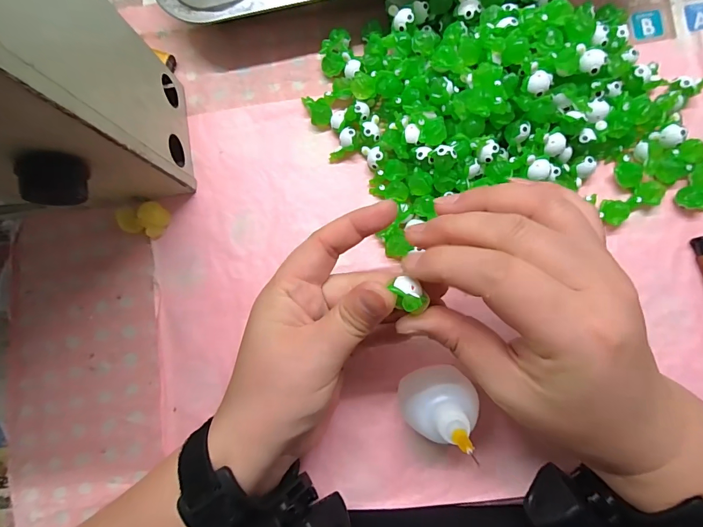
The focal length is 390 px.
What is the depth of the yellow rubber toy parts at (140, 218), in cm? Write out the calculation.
Endpoints: (115, 217), (171, 217)
Real size ≈ 4.0 cm
Size in the image = 171 − 115 = 56 px
Depth = focal length × real size ÷ size in the image = 390 × 4.0 ÷ 56 = 27.9 cm
